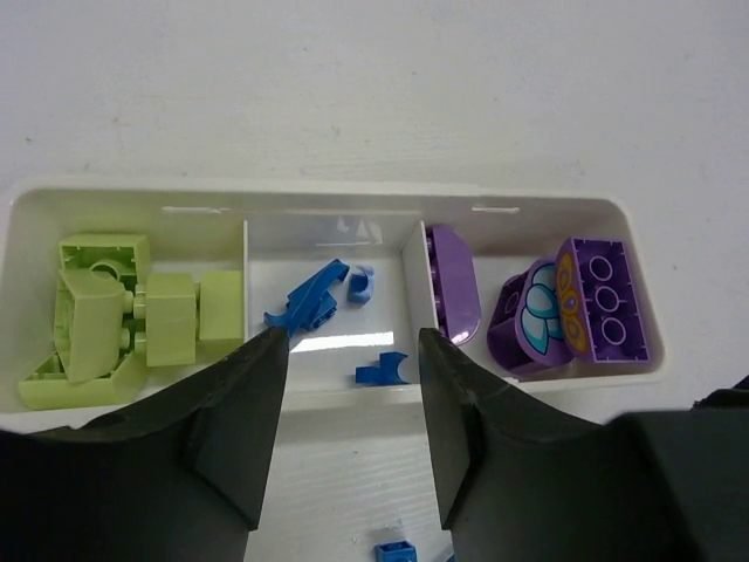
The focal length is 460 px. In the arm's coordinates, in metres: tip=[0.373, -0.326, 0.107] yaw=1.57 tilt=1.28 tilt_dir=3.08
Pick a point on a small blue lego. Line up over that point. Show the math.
Small blue lego: at (383, 375)
Spot straight below the gripper: (329, 385)
Error right in the image ~ 0.025 m
Error up in the image ~ 0.003 m
Image right, in the arm's axes = (cos(yaw), sin(yaw)) = (cos(1.57), sin(1.57)) = (0.001, 1.000)
Image up, in the arm's axes = (-sin(yaw), cos(yaw)) = (-1.000, 0.001)
Move = error right * image right + error up * image up = 0.025 * (0.001, 1.000) + 0.003 * (-1.000, 0.001) = (-0.003, 0.025) m
Target = tip + move = (0.373, -0.326) + (-0.003, 0.025) = (0.370, -0.301) m
Distance to move = sqrt((-0.003)**2 + 0.025**2) = 0.025 m
Already lined up (within 0.02 m)? 0.025 >= 0.02, so no
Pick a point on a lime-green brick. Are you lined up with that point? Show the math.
Lime-green brick: at (222, 292)
Spot straight below the gripper: (329, 385)
Error right in the image ~ -0.052 m
Error up in the image ~ 0.033 m
Image right, in the arm's axes = (cos(yaw), sin(yaw)) = (cos(1.57), sin(1.57)) = (0.001, 1.000)
Image up, in the arm's axes = (-sin(yaw), cos(yaw)) = (-1.000, 0.001)
Move = error right * image right + error up * image up = -0.052 * (0.001, 1.000) + 0.033 * (-1.000, 0.001) = (-0.033, -0.052) m
Target = tip + move = (0.373, -0.326) + (-0.033, -0.052) = (0.340, -0.378) m
Distance to move = sqrt((-0.033)**2 + (-0.052)**2) = 0.062 m
Lined up (within 0.02 m)? 0.062 >= 0.02, so no
